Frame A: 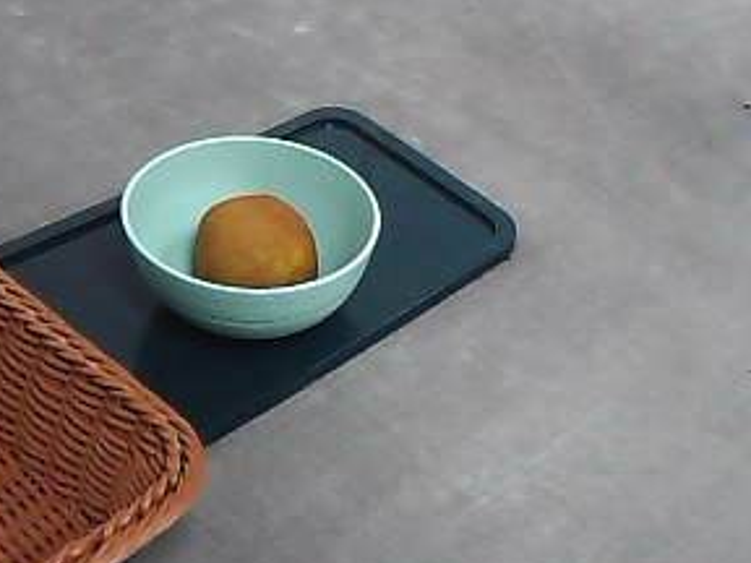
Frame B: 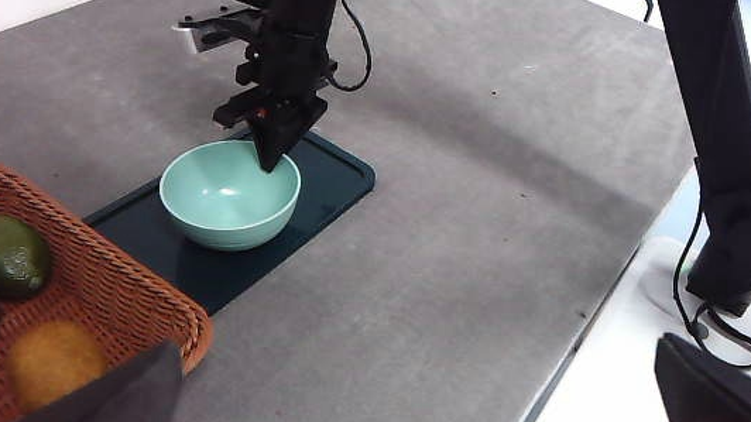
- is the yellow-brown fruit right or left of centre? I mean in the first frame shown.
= left
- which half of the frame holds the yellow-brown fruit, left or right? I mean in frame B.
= left
